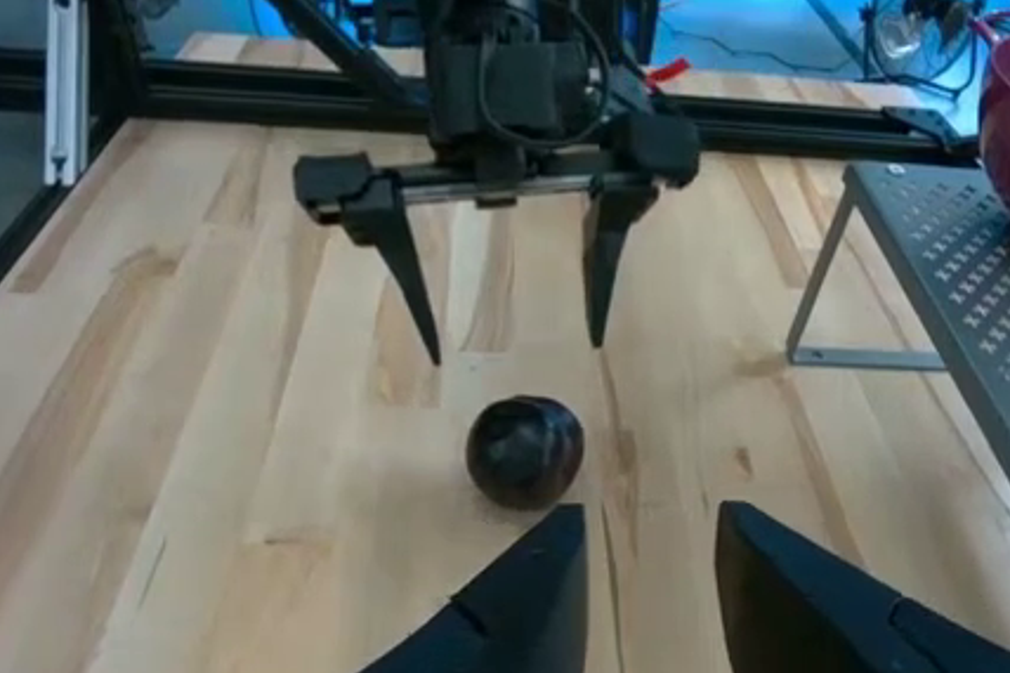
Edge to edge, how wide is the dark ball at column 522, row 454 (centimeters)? 5.6 centimeters
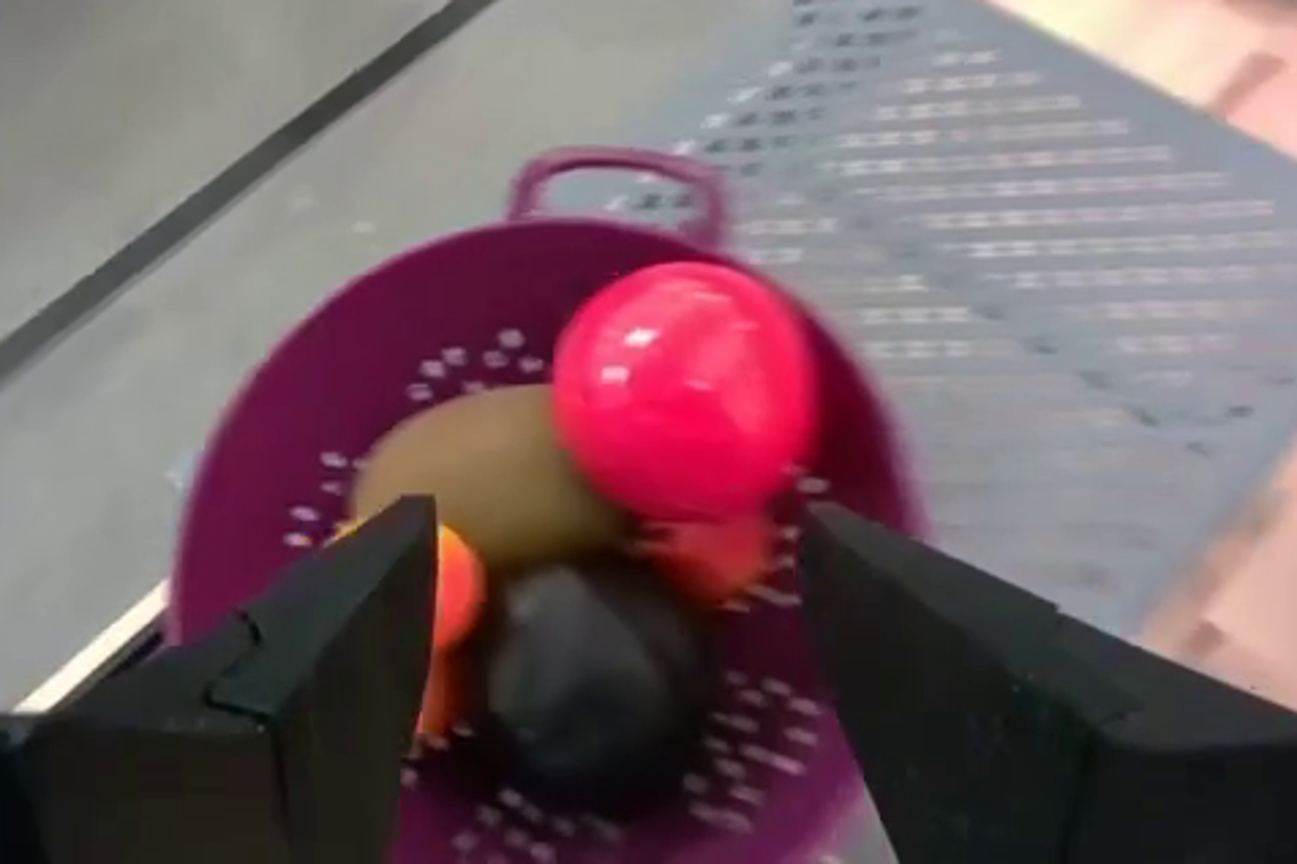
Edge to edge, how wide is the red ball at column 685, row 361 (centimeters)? 5.4 centimeters
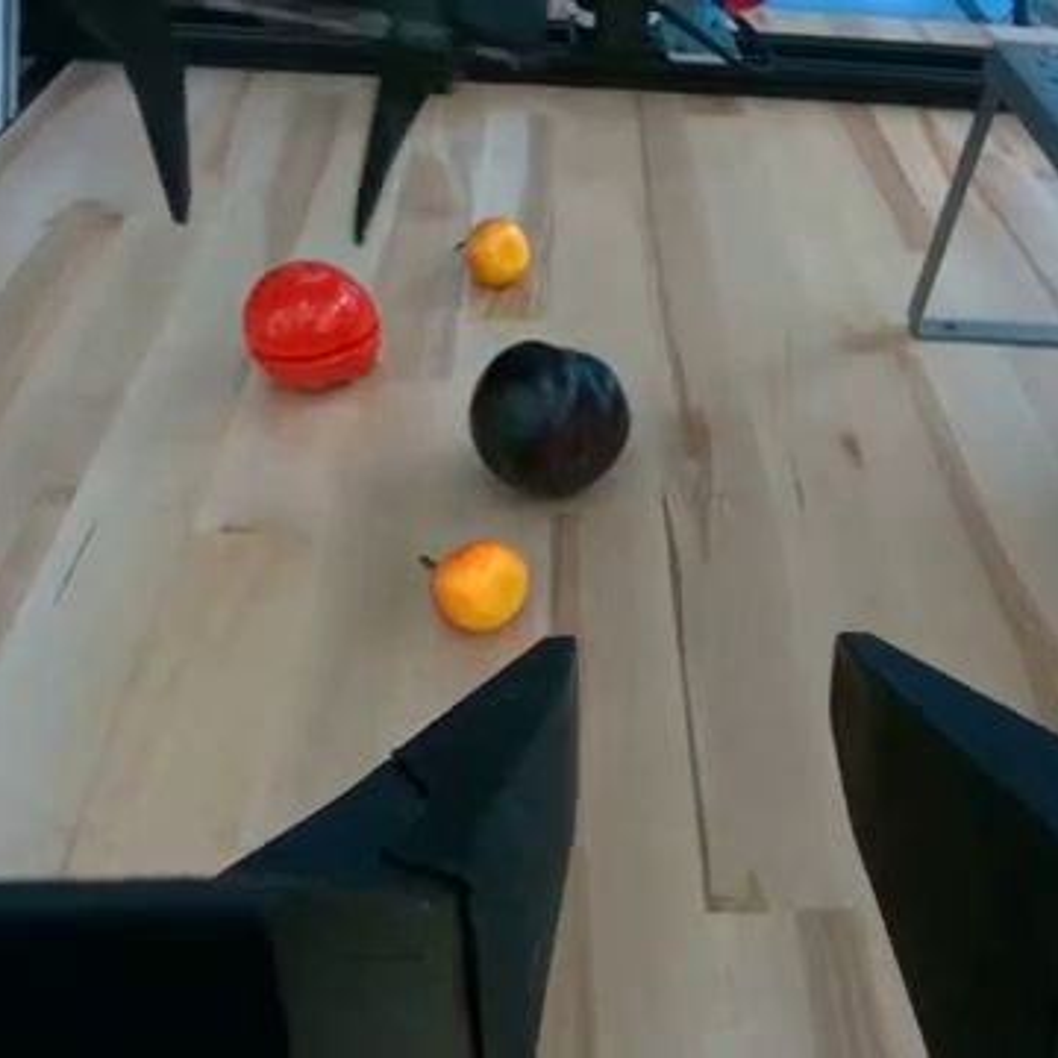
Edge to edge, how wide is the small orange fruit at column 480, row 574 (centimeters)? 3.1 centimeters
